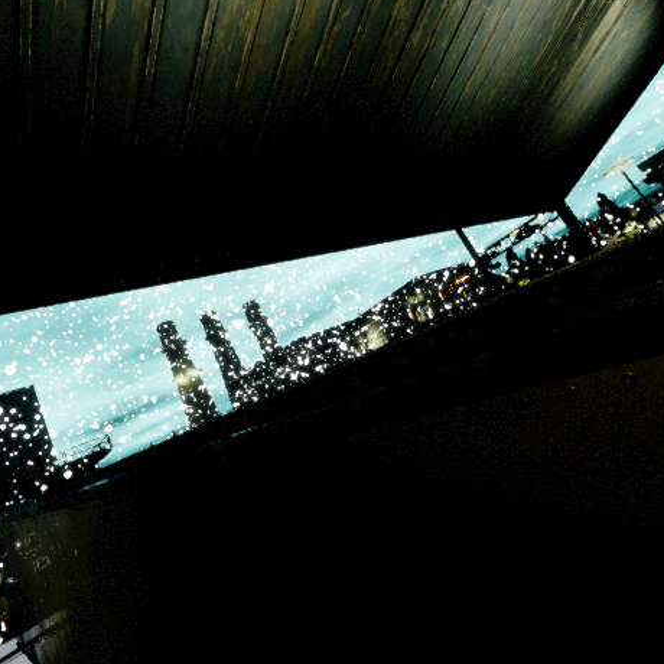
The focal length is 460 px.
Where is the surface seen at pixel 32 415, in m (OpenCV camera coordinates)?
(-23.38, 6.31, 34.51)

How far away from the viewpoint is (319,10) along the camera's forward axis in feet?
14.2

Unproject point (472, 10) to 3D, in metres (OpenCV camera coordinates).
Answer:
(1.85, -4.30, 5.94)

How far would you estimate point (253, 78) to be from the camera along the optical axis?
14.2 ft

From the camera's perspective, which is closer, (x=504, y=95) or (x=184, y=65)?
(x=184, y=65)

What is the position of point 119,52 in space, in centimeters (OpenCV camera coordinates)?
(-171, -224, 333)

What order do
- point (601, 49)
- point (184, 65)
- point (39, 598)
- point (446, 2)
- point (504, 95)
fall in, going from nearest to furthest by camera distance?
point (184, 65) → point (446, 2) → point (39, 598) → point (504, 95) → point (601, 49)

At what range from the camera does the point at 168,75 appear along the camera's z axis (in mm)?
3727

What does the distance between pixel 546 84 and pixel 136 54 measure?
8290 mm

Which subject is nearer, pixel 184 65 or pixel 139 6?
pixel 139 6

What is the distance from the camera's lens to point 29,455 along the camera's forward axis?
33652 mm

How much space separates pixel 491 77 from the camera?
7.38 meters

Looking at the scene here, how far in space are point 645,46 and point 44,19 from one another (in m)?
13.4

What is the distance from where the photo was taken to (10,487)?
2975 cm

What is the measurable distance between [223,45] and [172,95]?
0.66 m

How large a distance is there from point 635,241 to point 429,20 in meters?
5.89

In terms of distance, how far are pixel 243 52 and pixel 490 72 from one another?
486 cm

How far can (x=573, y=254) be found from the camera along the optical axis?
3616 cm

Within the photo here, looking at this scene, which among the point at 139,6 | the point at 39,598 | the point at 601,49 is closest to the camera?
the point at 139,6

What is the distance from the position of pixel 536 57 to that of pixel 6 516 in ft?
40.2

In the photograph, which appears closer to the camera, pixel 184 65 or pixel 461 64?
pixel 184 65

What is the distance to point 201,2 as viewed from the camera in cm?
349

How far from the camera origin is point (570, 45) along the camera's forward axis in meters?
8.50
